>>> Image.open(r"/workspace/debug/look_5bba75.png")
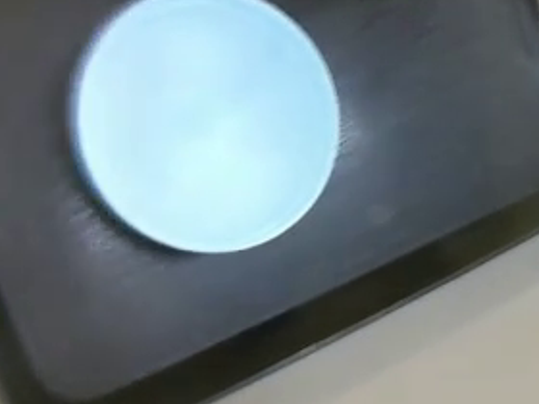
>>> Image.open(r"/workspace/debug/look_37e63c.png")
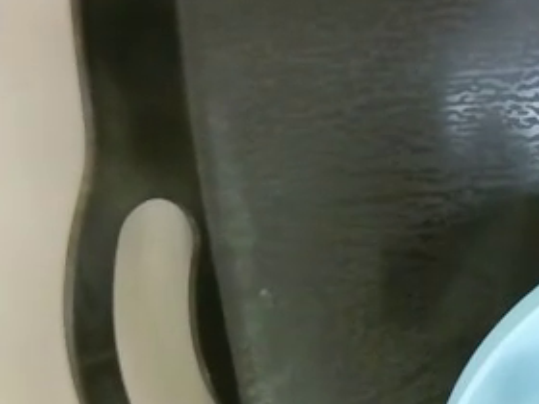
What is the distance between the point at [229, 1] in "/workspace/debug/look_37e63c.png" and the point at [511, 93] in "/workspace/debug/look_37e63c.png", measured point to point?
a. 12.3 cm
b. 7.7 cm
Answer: b.
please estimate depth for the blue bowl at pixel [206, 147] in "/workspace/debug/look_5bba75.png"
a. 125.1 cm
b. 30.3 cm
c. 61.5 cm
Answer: b.
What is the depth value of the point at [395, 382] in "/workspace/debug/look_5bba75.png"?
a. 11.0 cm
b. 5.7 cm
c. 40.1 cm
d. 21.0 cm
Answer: c.
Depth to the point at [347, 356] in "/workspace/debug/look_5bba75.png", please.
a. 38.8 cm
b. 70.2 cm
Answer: a.
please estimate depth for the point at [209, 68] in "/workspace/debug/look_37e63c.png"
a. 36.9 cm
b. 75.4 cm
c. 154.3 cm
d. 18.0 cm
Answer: d.
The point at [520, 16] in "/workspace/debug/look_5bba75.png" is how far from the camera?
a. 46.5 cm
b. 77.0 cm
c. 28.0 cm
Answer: a.
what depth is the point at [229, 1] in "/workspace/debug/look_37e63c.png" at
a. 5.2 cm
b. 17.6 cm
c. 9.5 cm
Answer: b.
